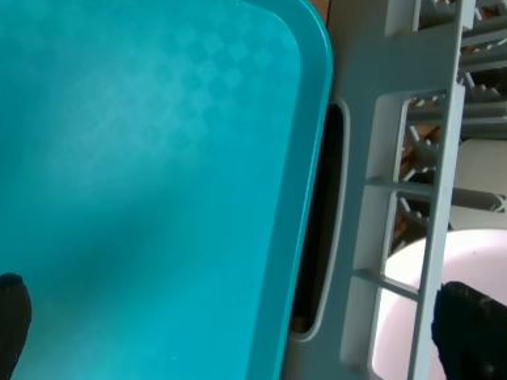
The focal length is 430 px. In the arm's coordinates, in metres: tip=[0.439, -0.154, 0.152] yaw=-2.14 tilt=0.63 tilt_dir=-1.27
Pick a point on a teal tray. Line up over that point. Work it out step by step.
Teal tray: at (72, 75)
Going straight down, the gripper lands at: (110, 210)
Gap right in the picture ≈ -0.022 m
Gap up in the picture ≈ 0.073 m
Picture right, in the arm's axes = (cos(yaw), sin(yaw)) = (cos(-2.14), sin(-2.14)) = (-0.539, -0.842)
Picture up, in the arm's axes = (-sin(yaw), cos(yaw)) = (0.842, -0.539)
Move = gap right * picture right + gap up * picture up = -0.022 * (-0.539, -0.842) + 0.073 * (0.842, -0.539) = (0.073, -0.021) m
New position = tip + move = (0.439, -0.154) + (0.073, -0.021) = (0.512, -0.175) m
Distance to move = sqrt(0.073^2 + (-0.021)^2) = 0.076 m
Lined up already (within 0.02 m)? 0.076 >= 0.02, so no
